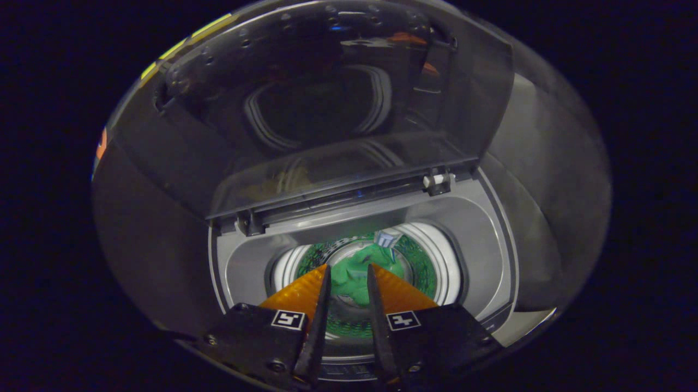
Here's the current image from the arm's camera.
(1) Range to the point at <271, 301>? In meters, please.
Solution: 0.085
